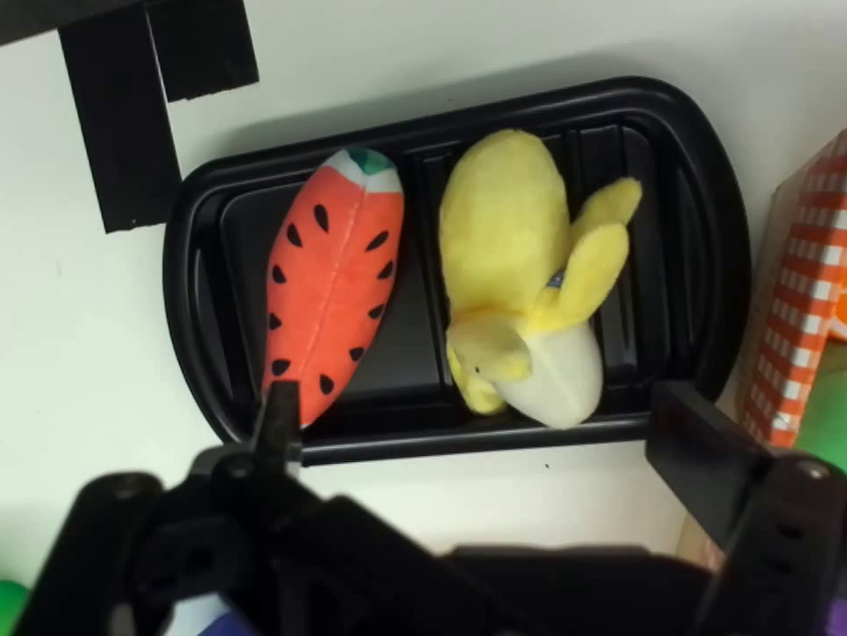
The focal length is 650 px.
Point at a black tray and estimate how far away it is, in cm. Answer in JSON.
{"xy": [401, 353], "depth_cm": 33.0}
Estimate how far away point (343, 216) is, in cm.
25.8
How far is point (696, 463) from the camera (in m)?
0.136
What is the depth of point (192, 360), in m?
0.326
